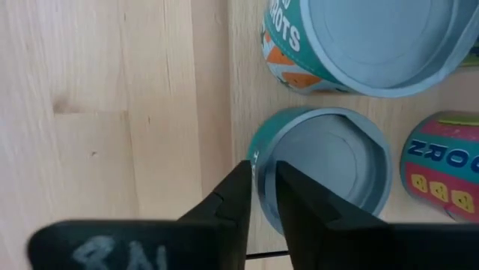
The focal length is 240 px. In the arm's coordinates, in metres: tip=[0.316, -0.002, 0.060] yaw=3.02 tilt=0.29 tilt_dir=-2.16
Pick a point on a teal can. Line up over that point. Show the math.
Teal can: pixel (322, 161)
Spot straight below the gripper: (261, 175)
Gap right in the picture ≈ 0.027 m
Gap up in the picture ≈ 0.007 m
Picture right, in the arm's axes = (cos(yaw), sin(yaw)) = (cos(3.02), sin(3.02)) = (-0.993, 0.121)
Picture up, in the arm's axes = (-sin(yaw), cos(yaw)) = (-0.121, -0.993)
Move = gap right × picture right + gap up × picture up = 0.027 × (-0.993, 0.121) + 0.007 × (-0.121, -0.993) = (-0.028, -0.004) m
New position = tip + move = (0.316, -0.002) + (-0.028, -0.004) = (0.288, -0.006) m
Length of the move = √((-0.028)² + (-0.004)²) = 0.028 m
Lined up already (within 0.02 m)? 0.028 ≥ 0.02, so no
